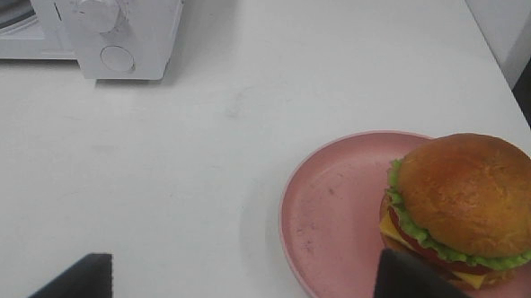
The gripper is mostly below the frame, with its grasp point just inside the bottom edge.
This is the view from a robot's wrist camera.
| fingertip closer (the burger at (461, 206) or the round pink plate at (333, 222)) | the burger |
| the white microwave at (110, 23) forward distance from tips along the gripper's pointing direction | 368 millimeters |
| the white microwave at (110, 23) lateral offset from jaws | 124 millimeters left |
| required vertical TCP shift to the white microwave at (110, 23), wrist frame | 46 millimeters up |
